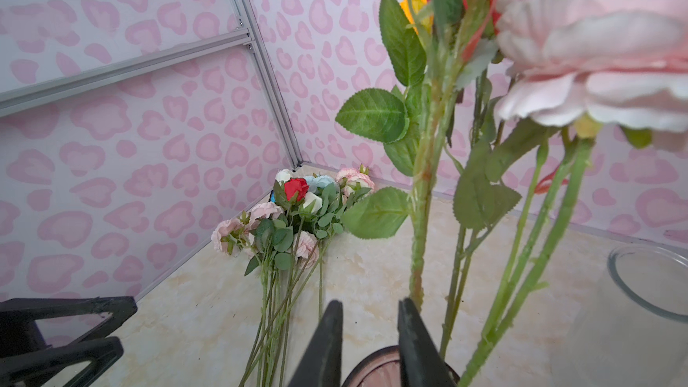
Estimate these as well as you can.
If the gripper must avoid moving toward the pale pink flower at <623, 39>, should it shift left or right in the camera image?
left
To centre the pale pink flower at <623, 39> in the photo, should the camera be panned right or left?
right
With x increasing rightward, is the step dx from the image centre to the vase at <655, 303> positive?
yes
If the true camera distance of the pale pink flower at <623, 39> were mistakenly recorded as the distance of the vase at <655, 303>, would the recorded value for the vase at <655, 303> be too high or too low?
too low
